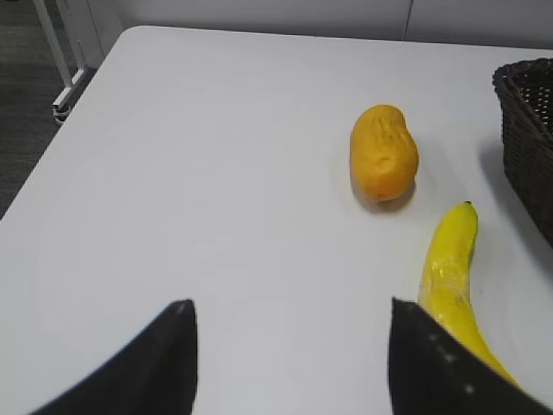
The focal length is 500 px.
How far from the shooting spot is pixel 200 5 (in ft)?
2.342

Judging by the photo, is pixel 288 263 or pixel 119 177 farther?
pixel 119 177

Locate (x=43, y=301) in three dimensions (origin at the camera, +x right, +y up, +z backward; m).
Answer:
(-0.191, -0.077, -0.419)

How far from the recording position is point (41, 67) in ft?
6.515

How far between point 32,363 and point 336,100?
0.411m

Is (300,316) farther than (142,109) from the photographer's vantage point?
No

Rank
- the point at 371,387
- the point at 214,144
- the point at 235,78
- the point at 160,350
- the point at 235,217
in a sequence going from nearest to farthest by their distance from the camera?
1. the point at 160,350
2. the point at 371,387
3. the point at 235,217
4. the point at 214,144
5. the point at 235,78

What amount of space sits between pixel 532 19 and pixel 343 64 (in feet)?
0.899

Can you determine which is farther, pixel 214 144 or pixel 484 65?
pixel 484 65

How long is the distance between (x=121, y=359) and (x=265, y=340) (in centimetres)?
30.8

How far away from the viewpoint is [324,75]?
63.3 centimetres

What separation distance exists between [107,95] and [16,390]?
0.366 m

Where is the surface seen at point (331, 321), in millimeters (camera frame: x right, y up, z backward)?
(44, -90, -399)

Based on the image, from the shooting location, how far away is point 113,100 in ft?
2.004

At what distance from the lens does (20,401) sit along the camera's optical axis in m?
0.364

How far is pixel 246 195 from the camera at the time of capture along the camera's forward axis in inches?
19.51

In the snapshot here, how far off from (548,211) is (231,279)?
0.891 ft

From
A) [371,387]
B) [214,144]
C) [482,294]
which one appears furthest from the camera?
[214,144]

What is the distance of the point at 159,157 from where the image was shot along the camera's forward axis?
0.537 m

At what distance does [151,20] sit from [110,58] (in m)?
0.104

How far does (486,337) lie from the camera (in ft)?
1.262

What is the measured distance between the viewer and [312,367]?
1.226 feet

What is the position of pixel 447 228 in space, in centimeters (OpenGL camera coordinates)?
(14.7, -1.8, -43.0)
